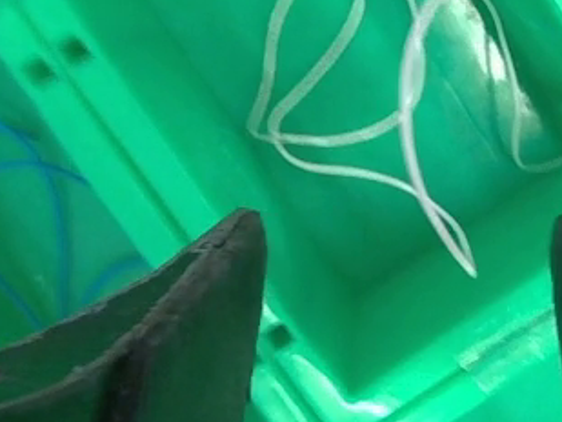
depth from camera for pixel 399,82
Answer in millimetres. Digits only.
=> 271
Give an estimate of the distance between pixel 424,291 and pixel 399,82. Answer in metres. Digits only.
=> 0.074
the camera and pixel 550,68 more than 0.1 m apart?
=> yes
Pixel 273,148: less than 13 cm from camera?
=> no
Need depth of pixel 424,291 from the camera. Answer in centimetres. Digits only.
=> 24.7
